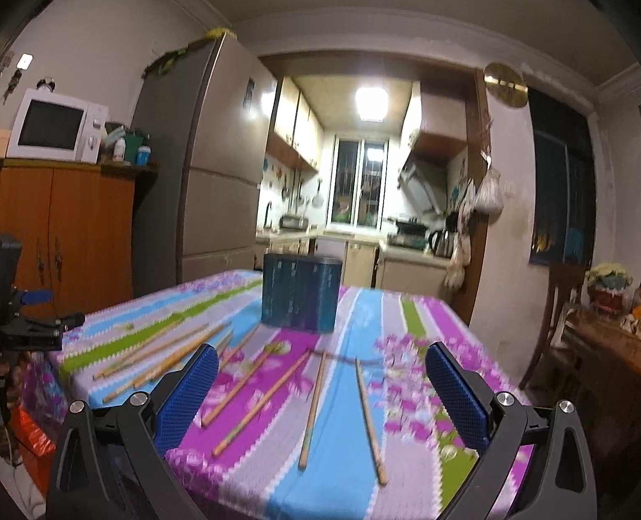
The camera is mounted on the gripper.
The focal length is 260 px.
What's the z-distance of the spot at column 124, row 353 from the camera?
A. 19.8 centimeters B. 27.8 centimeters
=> B. 27.8 centimeters
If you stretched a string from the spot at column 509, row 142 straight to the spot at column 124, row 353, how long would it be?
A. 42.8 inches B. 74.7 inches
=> B. 74.7 inches
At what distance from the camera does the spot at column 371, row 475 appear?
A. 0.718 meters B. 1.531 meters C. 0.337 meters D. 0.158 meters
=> D. 0.158 meters
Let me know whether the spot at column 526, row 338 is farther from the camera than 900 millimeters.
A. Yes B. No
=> A. Yes
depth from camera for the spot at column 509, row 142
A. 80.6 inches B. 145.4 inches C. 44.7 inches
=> C. 44.7 inches
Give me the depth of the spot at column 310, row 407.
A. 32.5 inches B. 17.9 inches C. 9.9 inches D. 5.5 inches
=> C. 9.9 inches
